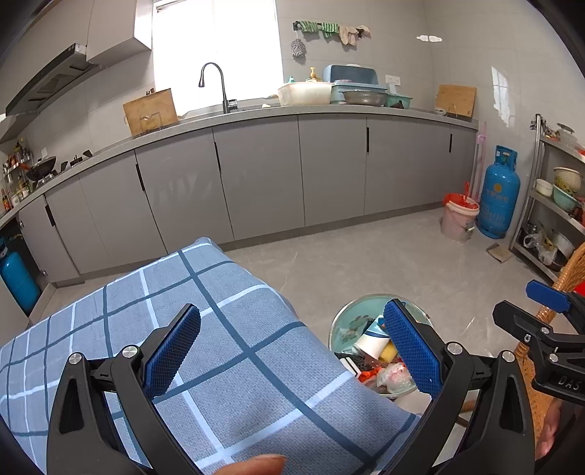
<question>Along the viewing direction, how far away is the point at (359, 202)? Use cm. Leave out the unit.</question>
<answer>137.3</answer>
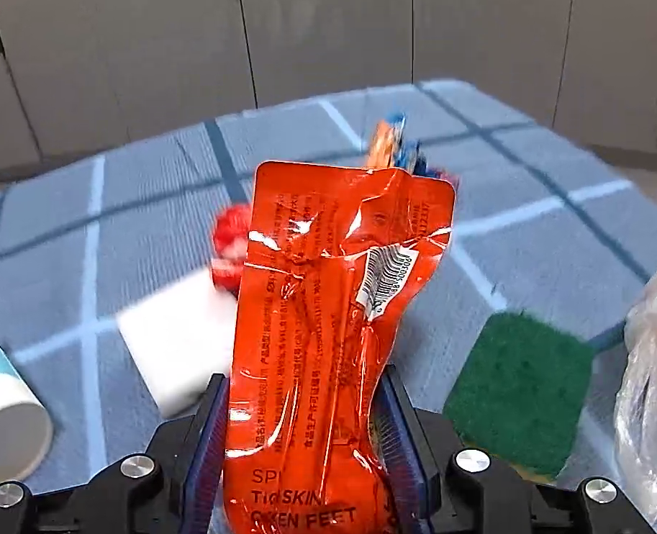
<question>Along the viewing direction, how far away is the point at (140, 116)? Use cm. Leave out the unit.</question>
<answer>120.4</answer>
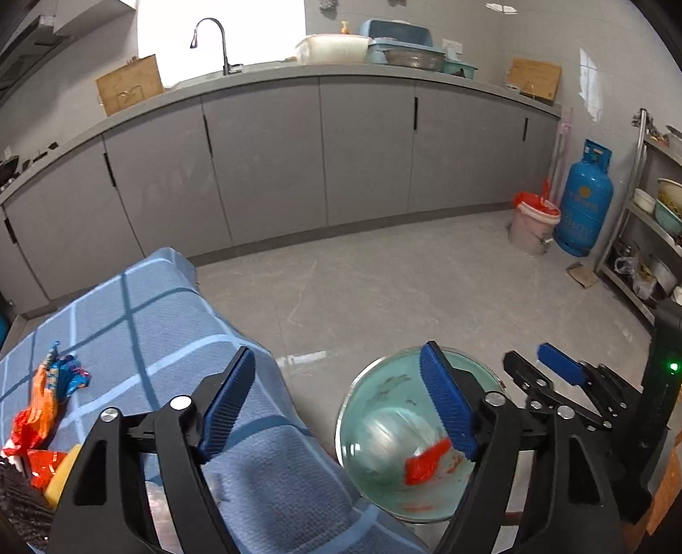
<question>Along the viewing direction, how far away is the point at (457, 294)? Use cm. Leave out the unit.</question>
<answer>97.5</answer>
